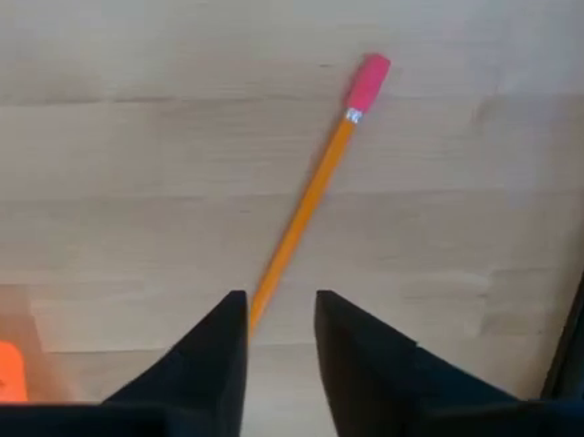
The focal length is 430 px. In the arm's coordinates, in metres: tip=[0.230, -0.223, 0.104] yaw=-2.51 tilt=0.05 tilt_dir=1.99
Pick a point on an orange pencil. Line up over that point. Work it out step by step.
Orange pencil: pixel (371, 76)
Where the gripper would land: (272, 180)
Gap right in the picture ~ 0.042 m
Gap up in the picture ~ 0.050 m
Picture right, in the arm's axes = (cos(yaw), sin(yaw)) = (cos(-2.51), sin(-2.51)) = (-0.807, -0.590)
Picture up, in the arm's axes = (-sin(yaw), cos(yaw)) = (0.590, -0.807)
Move = gap right * picture right + gap up * picture up = 0.042 * (-0.807, -0.590) + 0.050 * (0.590, -0.807) = (-0.004, -0.065) m
Goal = tip + move = (0.230, -0.223) + (-0.004, -0.065) = (0.226, -0.288) m
Length of the move = sqrt((-0.004)**2 + (-0.065)**2) = 0.065 m
Lined up before the move (within 0.02 m)? 0.065 >= 0.02, so no
